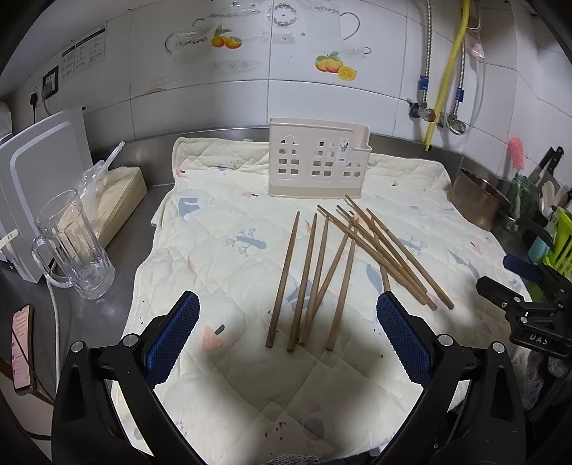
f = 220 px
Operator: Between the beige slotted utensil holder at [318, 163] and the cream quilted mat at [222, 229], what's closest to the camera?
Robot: The cream quilted mat.
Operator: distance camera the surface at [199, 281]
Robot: 25.0 cm.
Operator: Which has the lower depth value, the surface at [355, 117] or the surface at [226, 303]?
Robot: The surface at [226, 303].
